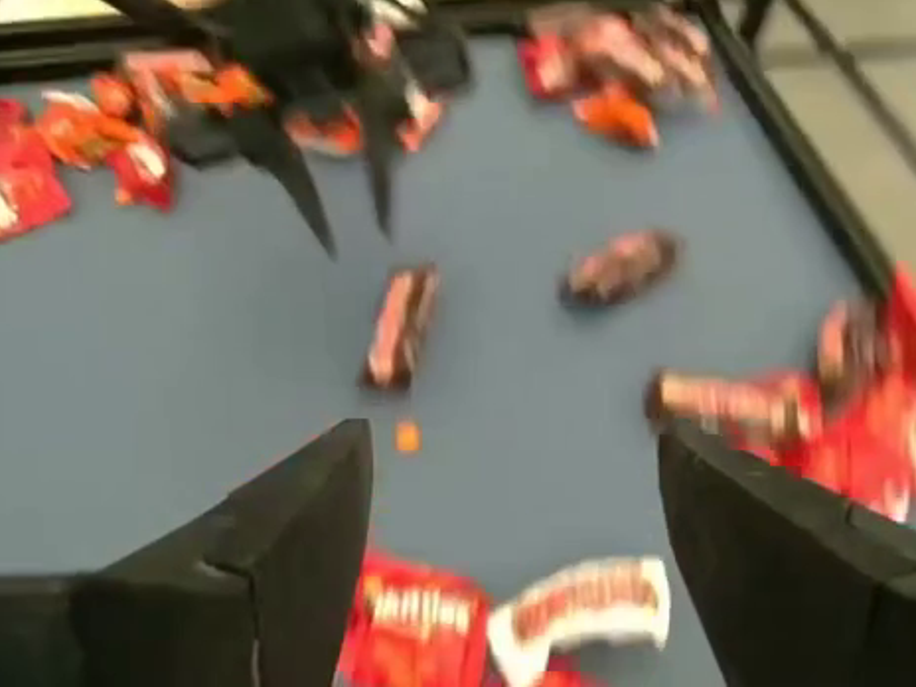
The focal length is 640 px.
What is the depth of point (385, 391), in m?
0.42
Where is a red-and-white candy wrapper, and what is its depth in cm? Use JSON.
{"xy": [601, 601], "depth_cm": 32.0}
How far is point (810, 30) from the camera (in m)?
2.12
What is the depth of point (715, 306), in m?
0.46
